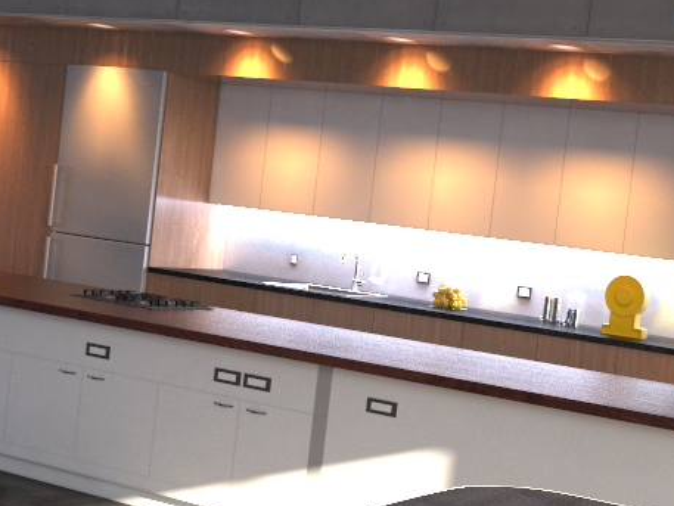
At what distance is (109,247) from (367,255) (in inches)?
73.3

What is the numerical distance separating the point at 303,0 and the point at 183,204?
2.17m

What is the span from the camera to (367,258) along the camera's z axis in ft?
31.2

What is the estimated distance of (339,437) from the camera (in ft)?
19.9

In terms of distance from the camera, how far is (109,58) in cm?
993

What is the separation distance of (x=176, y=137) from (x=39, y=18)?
1.28 meters

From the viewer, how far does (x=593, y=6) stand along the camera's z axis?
7148mm

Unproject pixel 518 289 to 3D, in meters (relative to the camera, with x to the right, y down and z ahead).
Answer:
(1.22, 0.25, 8.77)

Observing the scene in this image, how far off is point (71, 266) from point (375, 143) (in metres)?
2.48

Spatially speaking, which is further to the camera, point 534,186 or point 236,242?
point 236,242

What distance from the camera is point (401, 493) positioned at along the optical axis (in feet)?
19.2

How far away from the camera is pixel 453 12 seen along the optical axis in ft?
25.2

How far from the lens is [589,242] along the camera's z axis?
8236 mm

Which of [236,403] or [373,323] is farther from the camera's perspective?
[373,323]

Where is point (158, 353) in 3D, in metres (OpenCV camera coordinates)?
(-0.87, 0.50, 6.71)

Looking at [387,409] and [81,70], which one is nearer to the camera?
[387,409]

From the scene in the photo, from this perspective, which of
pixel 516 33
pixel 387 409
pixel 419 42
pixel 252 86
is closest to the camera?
pixel 387 409

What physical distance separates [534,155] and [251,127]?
2.36 m

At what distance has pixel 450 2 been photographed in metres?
7.69

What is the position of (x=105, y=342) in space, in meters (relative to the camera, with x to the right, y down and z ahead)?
(-1.16, 0.46, 6.92)

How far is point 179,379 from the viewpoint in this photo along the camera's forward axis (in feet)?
21.8

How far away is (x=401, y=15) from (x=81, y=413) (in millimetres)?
2951

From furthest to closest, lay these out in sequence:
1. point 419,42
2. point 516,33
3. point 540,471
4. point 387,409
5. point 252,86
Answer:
point 252,86
point 419,42
point 516,33
point 387,409
point 540,471
